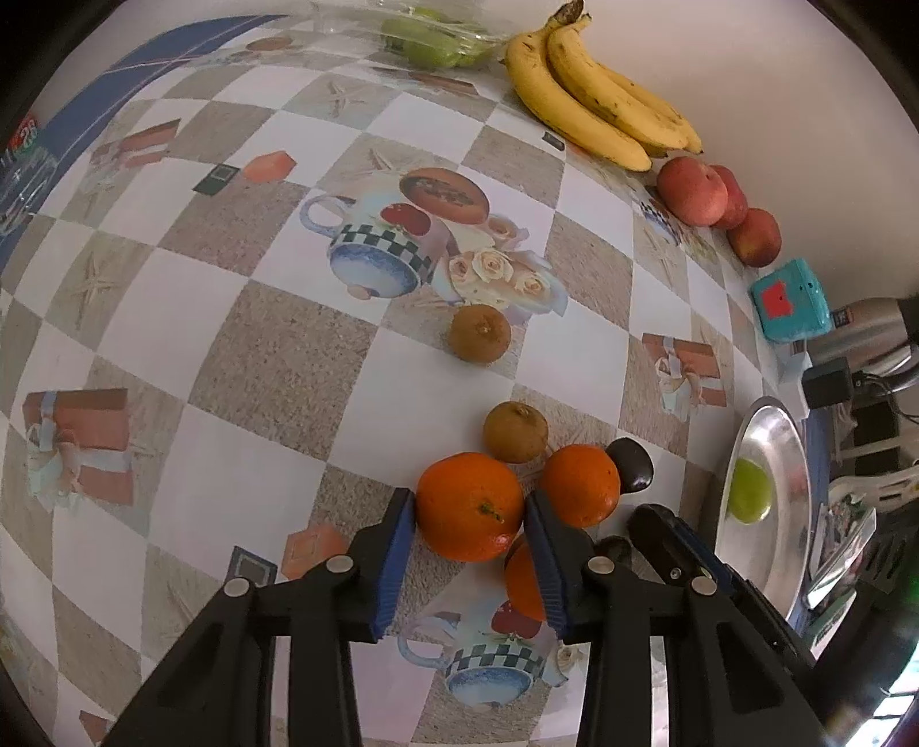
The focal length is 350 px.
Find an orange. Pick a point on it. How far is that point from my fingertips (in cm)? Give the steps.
Where the fingertips would meet: at (464, 496), depth ≈ 13.1 cm
Orange: at (467, 496), depth ≈ 11.1 cm
Ahead = object depth - fingertip depth = 11.1 - 13.1 = -2.0 cm
Right of the fingertips ≈ 0.1 cm
Down from the fingertips ≈ -0.5 cm
Distance = √(ahead² + right² + down²) = √((-2.0)² + 0.1² + (-0.5)²) = 2.1 cm
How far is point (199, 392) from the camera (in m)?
0.114
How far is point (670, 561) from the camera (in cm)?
12.6
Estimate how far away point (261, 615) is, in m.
0.060
